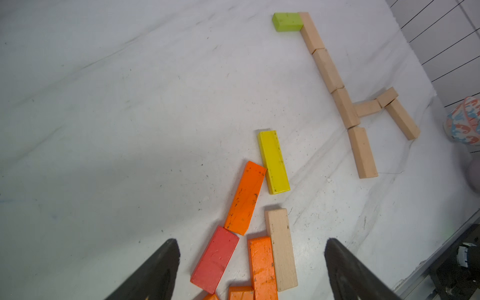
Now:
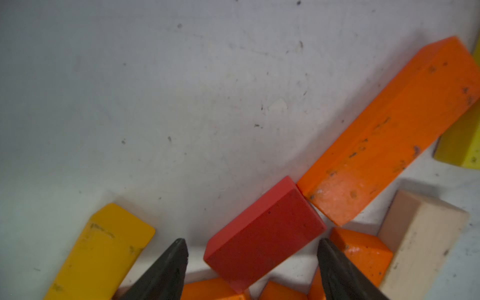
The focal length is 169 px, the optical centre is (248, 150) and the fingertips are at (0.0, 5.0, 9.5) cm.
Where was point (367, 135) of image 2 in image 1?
[237, 196]
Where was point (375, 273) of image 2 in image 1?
[267, 249]
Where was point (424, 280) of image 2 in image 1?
[287, 243]
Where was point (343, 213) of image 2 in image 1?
[242, 228]
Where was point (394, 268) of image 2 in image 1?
[273, 243]
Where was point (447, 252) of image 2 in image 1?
[288, 226]
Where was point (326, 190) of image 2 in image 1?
[232, 222]
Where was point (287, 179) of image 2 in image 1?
[218, 226]
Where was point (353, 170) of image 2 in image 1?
[238, 210]
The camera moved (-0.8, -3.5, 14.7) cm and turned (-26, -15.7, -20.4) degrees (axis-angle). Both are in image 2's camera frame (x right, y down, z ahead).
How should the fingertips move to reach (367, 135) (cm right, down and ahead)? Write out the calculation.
In image 1: (237, 196)
Lens distortion: small
With the camera's turn undone = (237, 196) rotated by (26, 15.7, 20.4) degrees = (282, 121)
Disparity in x = 282 - 367 = -85 px
Pixels from centre = 282 - 248 = 34 px
Depth = (focal length · move right - pixels from centre · move ahead) / disparity = (169 · (-0.8) - 34 · 14.7) / (-85) = (-135.2 - 499.8) / (-85) = -635 / (-85) = 7.5 cm
Right of the camera = (x - centre x) · depth / focal length = (367 - 248) · 7.5 / 169 = 5.3 cm
Down from the camera = (y - centre y) · depth / focal length = (135 - 150) · 7.5 / 169 = -0.7 cm
Offset = (right, down, depth) - fingertips = (5.3, -0.7, 7.5) - (0.0, 5.0, 9.5) = (5.3, -5.7, -2.0) cm
Between the fingers? no
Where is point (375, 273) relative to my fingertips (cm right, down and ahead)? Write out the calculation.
In image 1: (267, 249)
Lens distortion: small
With the camera's turn undone = (267, 249) rotated by (26, 15.7, 20.4) degrees = (290, 174)
Disparity in y = 174 - 273 = -99 px
Pixels from centre = 174 - 150 = 24 px
Depth = (focal length · move down - pixels from centre · move ahead) / disparity = (169 · (-3.5) - 24 · 14.7) / (-99) = (-591.5 - 352.8) / (-99) = -944.3 / (-99) = 9.5 cm
Right of the camera ≈ 7.2 cm
Down from the camera ≈ 6.5 cm
Offset = (right, down, depth) - fingertips = (7.2, 6.5, 9.5) - (0.0, 5.0, 9.5) = (7.2, 1.5, 0.0) cm
Between the fingers? no
